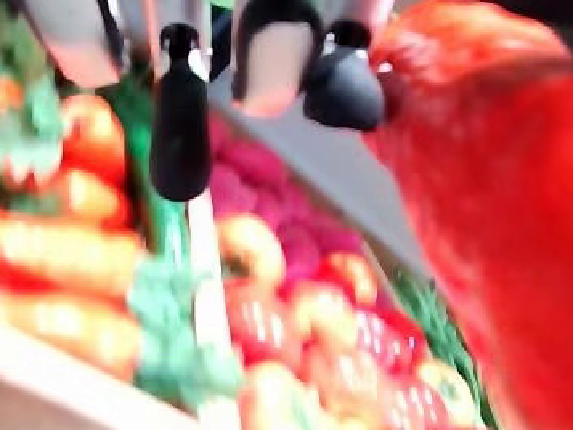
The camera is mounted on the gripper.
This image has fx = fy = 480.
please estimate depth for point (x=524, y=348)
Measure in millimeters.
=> 97
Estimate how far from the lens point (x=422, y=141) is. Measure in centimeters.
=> 13.3
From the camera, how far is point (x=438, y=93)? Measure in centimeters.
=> 12.9
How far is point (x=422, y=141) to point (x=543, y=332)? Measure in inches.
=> 2.3
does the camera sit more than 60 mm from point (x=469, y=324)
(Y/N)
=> Y.
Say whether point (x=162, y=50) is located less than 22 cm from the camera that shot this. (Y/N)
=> Y.
